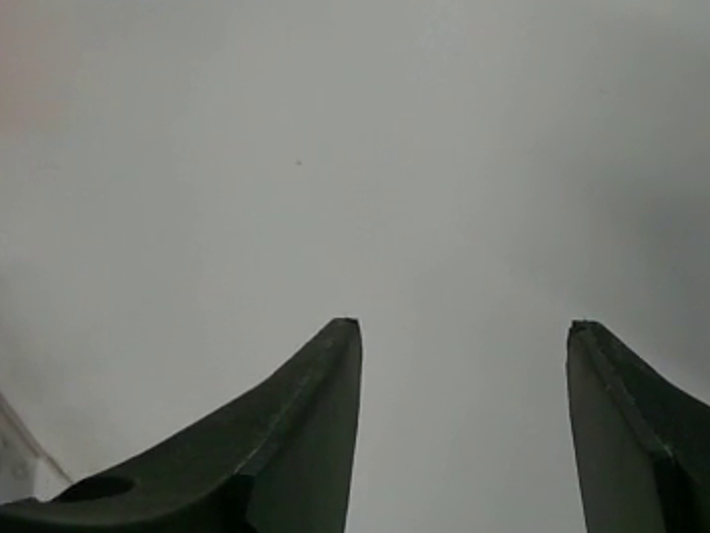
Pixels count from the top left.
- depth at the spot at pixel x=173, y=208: 44.8 centimetres
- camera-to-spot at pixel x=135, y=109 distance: 45.8 centimetres
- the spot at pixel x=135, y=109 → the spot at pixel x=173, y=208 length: 6.1 centimetres
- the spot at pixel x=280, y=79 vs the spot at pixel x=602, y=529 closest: The spot at pixel x=602, y=529
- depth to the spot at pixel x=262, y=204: 39.5 centimetres
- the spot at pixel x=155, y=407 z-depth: 49.6 centimetres
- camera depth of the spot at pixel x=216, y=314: 43.8 centimetres
